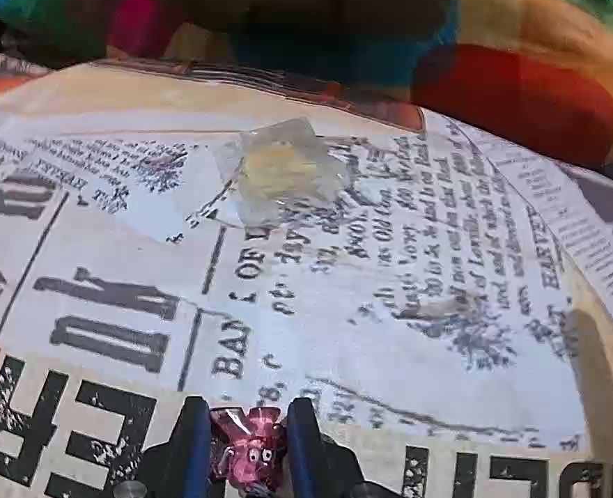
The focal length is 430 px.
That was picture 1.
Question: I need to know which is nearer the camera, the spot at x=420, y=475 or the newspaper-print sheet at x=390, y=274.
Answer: spot at x=420, y=475

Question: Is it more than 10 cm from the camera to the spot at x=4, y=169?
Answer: yes

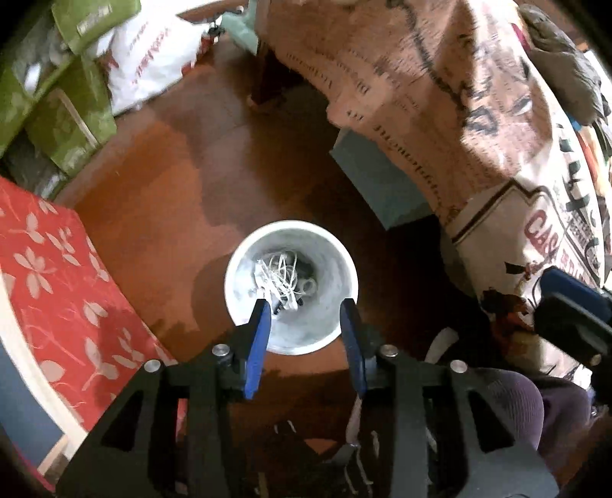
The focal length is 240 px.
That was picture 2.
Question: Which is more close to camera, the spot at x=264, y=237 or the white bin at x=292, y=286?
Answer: spot at x=264, y=237

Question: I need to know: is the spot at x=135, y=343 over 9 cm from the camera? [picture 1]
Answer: yes

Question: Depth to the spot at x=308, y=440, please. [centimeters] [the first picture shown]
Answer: 9.4

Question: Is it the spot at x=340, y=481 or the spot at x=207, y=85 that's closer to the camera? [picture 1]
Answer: spot at x=340, y=481

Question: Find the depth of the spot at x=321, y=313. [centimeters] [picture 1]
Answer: 14.7

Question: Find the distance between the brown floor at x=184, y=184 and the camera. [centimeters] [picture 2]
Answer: 46.1

